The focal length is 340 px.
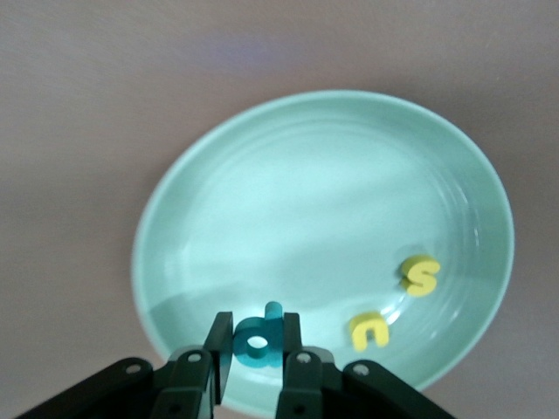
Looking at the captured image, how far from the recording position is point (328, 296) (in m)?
0.207

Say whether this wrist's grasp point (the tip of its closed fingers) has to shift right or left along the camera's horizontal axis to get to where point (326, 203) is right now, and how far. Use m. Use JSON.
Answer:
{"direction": "right", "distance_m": 0.035}

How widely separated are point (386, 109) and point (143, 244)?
130mm

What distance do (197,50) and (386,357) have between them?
0.212m

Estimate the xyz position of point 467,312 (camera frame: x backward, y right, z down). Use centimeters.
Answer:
(-20.0, 11.1, 6.0)

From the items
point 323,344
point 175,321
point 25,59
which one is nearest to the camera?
point 25,59

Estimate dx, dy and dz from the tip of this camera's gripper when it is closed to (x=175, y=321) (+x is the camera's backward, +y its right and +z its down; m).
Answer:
(-0.028, -0.049, 0.003)

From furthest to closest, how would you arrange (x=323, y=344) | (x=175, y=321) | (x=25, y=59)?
(x=323, y=344) > (x=175, y=321) > (x=25, y=59)

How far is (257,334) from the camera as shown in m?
0.143

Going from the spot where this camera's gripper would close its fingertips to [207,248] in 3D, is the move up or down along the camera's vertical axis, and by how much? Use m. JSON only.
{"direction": "up", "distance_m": 0.039}

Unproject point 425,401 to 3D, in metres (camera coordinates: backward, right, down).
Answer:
(-0.096, 0.041, 0.054)

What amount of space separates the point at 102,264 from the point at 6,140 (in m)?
0.079

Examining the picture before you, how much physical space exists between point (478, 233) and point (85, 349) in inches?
9.77

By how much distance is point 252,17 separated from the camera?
153mm

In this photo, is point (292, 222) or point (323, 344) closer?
point (292, 222)

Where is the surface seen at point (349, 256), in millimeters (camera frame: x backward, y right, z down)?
(-197, 40, 26)

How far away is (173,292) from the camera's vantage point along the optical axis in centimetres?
18.8

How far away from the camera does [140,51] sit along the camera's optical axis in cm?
15.5

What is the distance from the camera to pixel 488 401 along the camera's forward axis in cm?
25.7

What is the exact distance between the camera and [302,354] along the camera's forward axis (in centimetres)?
11.9

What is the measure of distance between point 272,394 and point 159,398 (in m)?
0.145

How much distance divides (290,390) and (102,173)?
0.468 ft

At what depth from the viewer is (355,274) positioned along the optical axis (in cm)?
20.2

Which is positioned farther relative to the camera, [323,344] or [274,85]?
[323,344]

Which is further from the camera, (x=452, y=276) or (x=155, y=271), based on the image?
(x=452, y=276)

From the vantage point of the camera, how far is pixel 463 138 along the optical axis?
0.151 m

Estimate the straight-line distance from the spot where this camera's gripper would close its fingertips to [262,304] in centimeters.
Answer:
4.1
